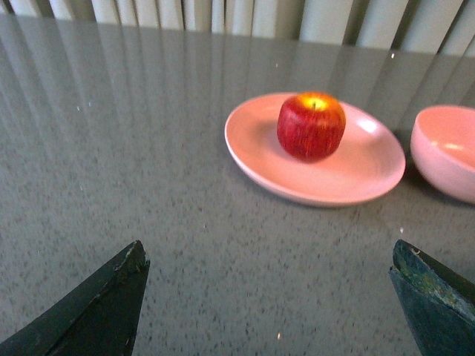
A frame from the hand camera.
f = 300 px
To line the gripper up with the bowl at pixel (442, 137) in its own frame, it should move 23.8 cm right and 6.0 cm down.
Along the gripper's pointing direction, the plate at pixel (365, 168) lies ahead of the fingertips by 20.7 cm.
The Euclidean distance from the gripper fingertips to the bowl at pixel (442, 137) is 35.3 cm.
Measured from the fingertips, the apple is 20.4 cm away.
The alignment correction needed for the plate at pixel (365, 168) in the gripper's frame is 13.0 cm right and 7.8 cm down.
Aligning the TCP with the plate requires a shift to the right.
